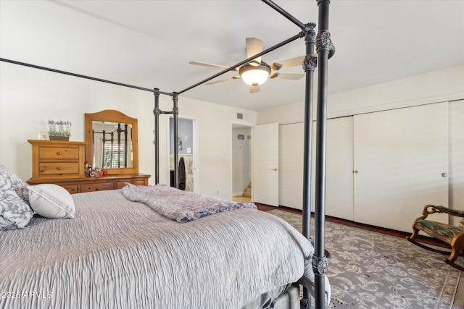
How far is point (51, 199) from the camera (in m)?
1.11
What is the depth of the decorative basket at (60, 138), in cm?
277.3
